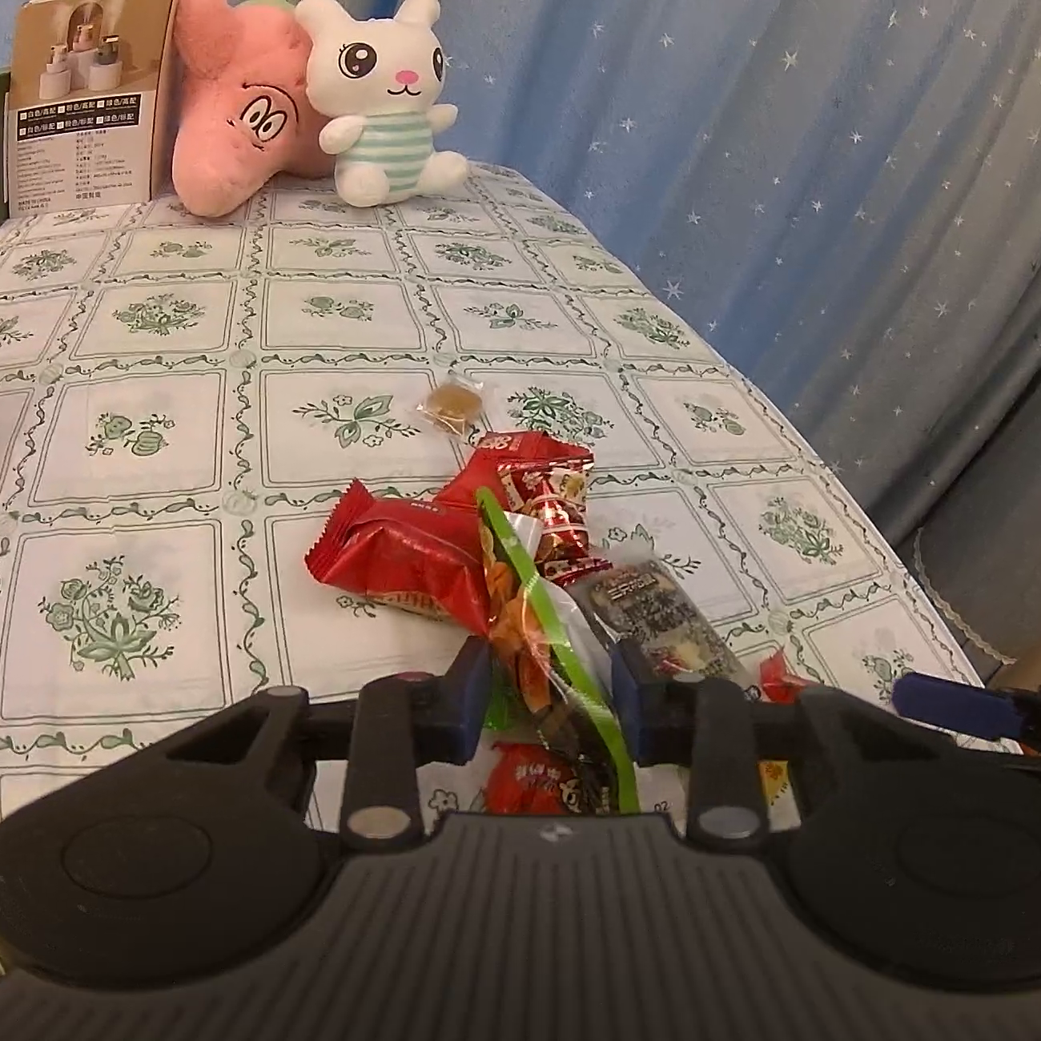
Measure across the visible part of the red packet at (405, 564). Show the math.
Physical span ≈ 3.5 cm
Endpoints: (393, 604), (425, 503)
Span in pixels = √((425 - 393)² + (604 - 503)²) = 106 px
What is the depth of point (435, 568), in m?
0.18
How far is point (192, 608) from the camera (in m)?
0.17
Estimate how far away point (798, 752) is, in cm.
8.6
